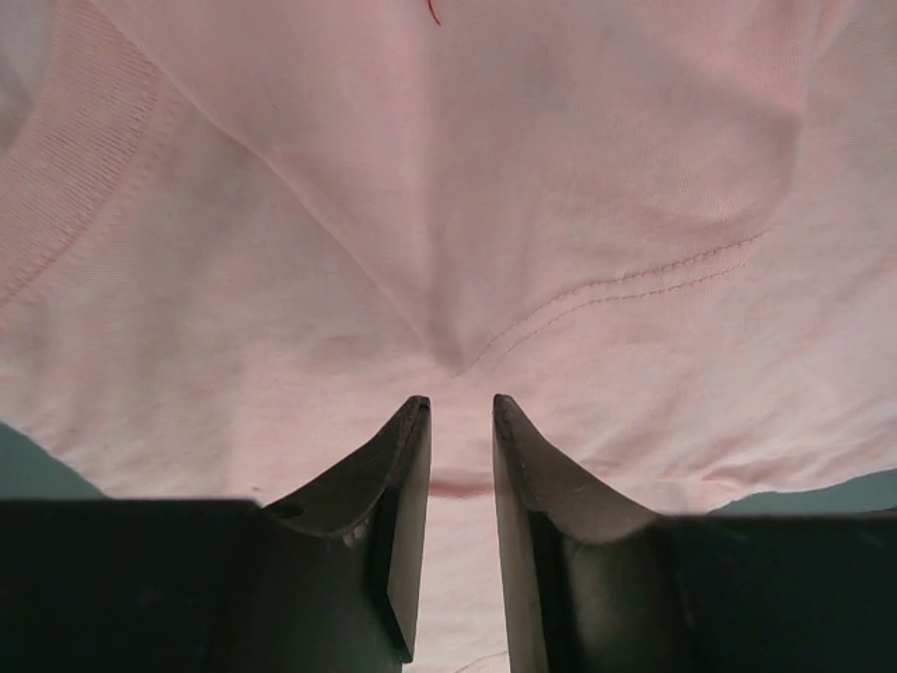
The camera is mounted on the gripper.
how far is the hand from the cloth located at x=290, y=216 at the finger tips
A. 0.032 m
B. 0.046 m
C. 0.066 m
D. 0.095 m
=> C
